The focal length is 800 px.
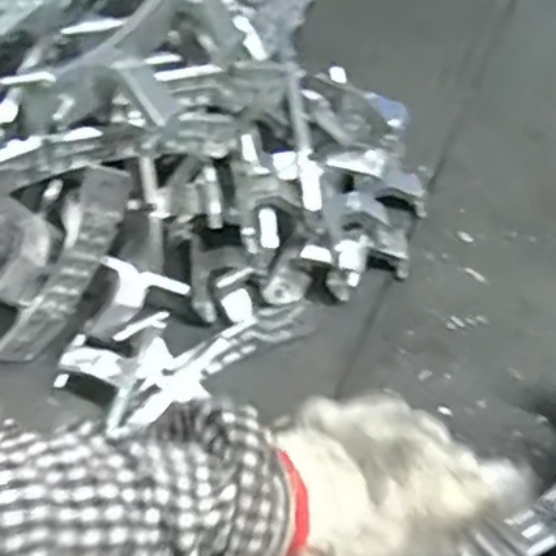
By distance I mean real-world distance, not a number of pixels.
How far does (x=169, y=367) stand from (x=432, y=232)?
236 mm

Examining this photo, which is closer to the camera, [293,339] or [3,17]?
[3,17]

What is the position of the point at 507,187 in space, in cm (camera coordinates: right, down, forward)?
(17.6, -6.8, 66.3)

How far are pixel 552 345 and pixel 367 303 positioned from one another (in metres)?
0.135

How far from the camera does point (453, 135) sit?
676mm

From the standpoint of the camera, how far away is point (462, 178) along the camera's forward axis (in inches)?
26.04

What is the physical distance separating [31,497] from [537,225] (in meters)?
0.463

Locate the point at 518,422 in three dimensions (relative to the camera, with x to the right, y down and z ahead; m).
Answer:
(0.163, 0.100, 0.564)

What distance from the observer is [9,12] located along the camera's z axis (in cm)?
43.7

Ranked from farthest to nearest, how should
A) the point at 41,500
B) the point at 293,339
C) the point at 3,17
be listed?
the point at 293,339 → the point at 3,17 → the point at 41,500

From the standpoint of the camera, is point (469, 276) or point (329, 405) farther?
point (469, 276)

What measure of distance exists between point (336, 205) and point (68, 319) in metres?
0.195

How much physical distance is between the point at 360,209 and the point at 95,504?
0.297 meters

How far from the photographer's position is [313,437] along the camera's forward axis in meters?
0.426

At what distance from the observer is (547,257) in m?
0.635

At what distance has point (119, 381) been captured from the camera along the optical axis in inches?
19.41

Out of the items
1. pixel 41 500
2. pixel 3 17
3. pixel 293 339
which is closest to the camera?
pixel 41 500

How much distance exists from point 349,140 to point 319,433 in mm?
234

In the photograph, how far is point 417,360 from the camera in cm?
58.4

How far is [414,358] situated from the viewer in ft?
1.919

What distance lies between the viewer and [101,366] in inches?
19.38

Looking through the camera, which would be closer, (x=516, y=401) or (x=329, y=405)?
(x=329, y=405)

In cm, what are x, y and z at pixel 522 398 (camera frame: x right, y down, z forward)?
(16.7, 8.5, 57.3)
